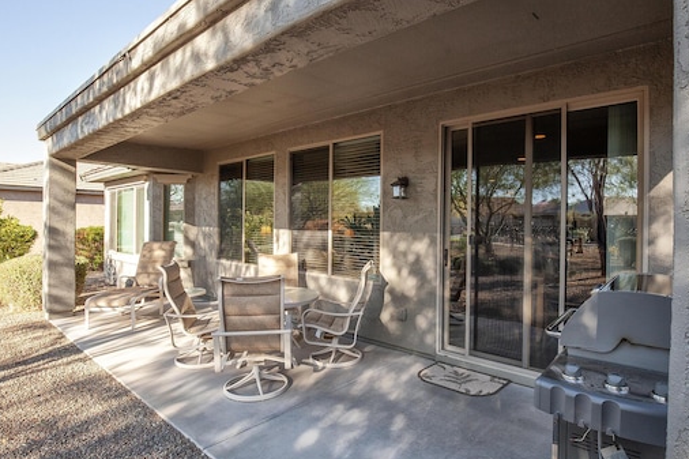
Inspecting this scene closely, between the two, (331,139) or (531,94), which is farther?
(331,139)

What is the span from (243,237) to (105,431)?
4558 millimetres

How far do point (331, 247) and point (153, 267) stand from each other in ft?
12.4

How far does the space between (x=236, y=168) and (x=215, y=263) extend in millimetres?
1904

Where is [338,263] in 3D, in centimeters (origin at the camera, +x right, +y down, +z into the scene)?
(-8, 47, 574)

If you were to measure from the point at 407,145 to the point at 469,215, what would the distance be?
44.2 inches

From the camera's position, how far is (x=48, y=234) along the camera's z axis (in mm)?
6522

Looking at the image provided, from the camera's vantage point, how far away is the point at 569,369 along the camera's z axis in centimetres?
156

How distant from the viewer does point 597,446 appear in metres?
1.61

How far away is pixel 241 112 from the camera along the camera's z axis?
549 cm

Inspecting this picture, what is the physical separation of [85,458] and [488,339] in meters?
3.60

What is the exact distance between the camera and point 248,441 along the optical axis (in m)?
2.93

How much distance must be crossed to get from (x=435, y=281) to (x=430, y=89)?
2.11 meters

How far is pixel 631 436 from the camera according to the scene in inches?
53.0

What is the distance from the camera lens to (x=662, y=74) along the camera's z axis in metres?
3.11

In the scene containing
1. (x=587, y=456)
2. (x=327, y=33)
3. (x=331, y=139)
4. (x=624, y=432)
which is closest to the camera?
(x=624, y=432)

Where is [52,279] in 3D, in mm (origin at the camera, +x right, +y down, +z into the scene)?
(-4596, 789, 6618)

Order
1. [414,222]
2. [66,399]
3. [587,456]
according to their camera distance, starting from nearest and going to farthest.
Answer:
[587,456] < [66,399] < [414,222]

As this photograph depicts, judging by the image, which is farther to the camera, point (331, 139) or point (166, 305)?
point (166, 305)

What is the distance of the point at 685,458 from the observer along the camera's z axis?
41.3 inches

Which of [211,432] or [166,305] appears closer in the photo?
[211,432]

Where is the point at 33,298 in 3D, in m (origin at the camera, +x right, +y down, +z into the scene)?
(-5.22, 1.16, 7.07)

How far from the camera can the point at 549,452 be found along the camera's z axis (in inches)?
107
